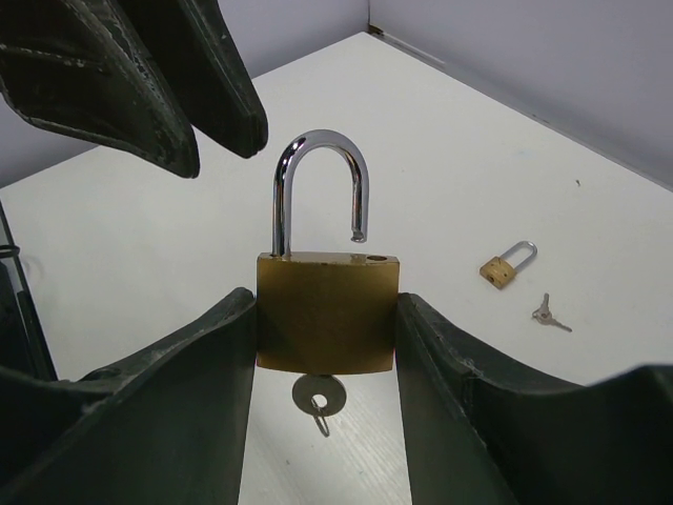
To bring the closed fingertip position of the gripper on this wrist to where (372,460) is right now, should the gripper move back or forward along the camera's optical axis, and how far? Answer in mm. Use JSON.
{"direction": "forward", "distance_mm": 200}

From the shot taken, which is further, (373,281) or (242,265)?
(242,265)

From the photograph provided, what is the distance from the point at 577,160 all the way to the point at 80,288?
25.86 inches

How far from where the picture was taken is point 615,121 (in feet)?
1.841

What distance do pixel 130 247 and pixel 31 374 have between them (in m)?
0.172

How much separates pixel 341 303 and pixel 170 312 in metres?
0.368

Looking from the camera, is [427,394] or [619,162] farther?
[619,162]

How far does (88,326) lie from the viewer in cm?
44.9

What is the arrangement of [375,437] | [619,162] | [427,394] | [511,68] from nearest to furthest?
1. [427,394]
2. [375,437]
3. [619,162]
4. [511,68]

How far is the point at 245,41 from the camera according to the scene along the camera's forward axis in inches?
28.91

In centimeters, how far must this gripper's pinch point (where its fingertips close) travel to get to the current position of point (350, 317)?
1.4

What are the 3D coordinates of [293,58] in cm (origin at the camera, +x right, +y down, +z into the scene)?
(-7.9, -37.7, 81.1)

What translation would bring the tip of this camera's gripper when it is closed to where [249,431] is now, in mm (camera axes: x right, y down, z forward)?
(-73, 146, 221)

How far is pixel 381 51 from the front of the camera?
0.776m

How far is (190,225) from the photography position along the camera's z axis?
531 mm

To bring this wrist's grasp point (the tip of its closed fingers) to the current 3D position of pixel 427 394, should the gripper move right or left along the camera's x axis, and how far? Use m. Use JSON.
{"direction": "right", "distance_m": 0.025}

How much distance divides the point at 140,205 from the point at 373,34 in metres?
0.589

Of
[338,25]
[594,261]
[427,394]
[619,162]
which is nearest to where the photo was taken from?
[427,394]

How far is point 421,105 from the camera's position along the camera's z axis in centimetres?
65.9

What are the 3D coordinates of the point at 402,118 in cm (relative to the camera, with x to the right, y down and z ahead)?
(10.7, -20.4, 64.2)

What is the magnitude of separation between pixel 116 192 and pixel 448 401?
0.608 meters

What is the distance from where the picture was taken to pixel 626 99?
538 millimetres

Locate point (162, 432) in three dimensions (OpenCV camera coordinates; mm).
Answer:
(-27, 29, 65)

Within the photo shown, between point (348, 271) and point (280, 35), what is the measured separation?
2.480ft

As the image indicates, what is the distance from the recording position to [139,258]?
0.503 meters

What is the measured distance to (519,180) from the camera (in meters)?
0.541

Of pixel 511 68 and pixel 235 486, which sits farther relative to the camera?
pixel 511 68
